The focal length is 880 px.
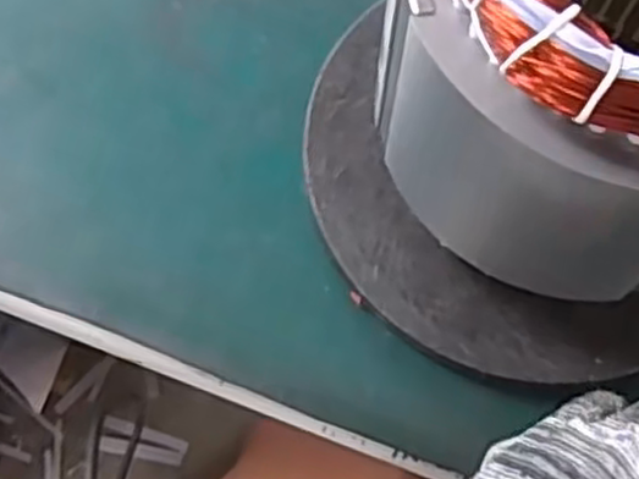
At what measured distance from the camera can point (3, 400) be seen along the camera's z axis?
1.06 meters

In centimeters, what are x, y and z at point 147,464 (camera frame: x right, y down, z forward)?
(-19.4, 24.9, 103.7)

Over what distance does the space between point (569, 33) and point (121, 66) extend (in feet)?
0.80

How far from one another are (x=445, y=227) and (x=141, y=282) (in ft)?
0.42

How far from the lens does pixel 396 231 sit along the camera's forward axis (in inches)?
14.70

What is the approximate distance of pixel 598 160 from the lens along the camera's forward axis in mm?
249

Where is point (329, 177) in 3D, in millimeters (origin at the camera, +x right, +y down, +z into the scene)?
(4, -27, 379)

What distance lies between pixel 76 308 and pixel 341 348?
0.11m

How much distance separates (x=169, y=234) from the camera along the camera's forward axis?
0.38 meters

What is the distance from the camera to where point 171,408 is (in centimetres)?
105.6

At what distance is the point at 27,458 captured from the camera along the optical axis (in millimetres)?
1037

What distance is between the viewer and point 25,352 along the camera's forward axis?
41.13 inches

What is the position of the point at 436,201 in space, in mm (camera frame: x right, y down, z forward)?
(44, -15, 328)

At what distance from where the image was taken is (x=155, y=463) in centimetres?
103.9

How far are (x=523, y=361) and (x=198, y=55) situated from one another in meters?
0.20

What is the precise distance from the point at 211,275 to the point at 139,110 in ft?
0.28

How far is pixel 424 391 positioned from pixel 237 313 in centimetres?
8.2

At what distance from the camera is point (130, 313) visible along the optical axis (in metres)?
0.37
